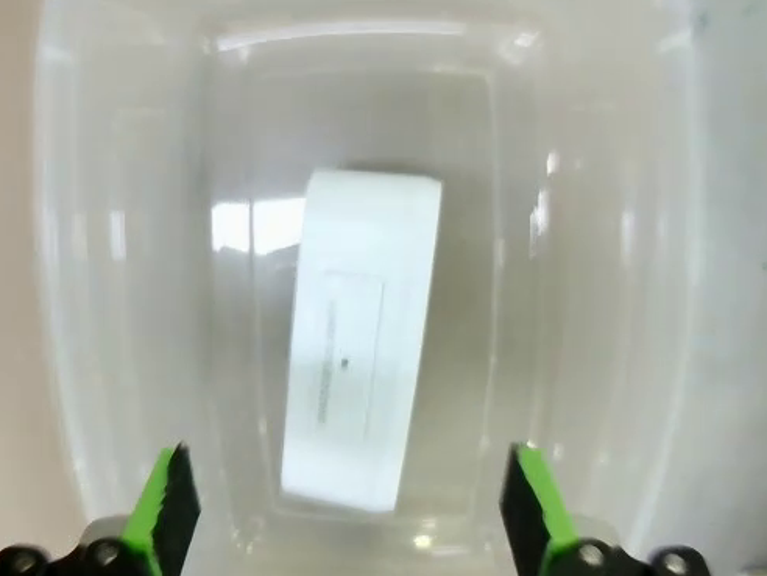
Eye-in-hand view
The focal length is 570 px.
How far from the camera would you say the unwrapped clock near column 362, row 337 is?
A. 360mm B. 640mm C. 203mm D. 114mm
C. 203mm
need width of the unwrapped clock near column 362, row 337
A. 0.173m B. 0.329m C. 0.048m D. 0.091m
C. 0.048m
